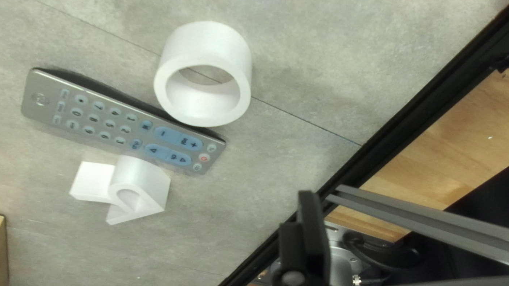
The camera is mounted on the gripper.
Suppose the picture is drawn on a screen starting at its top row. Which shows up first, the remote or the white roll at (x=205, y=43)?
The white roll
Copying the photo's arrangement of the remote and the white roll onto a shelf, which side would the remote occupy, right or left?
Left
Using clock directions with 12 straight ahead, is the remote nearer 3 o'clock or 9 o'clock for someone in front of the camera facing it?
3 o'clock
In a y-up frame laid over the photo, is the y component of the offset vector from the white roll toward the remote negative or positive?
Negative
